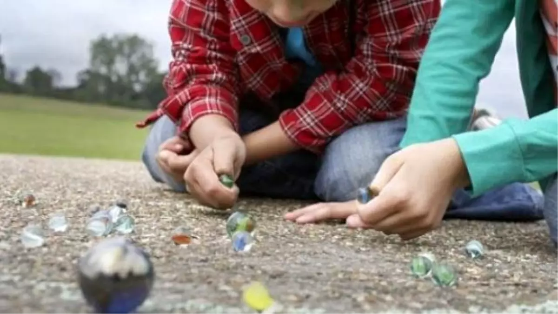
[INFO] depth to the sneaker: 5.1 feet
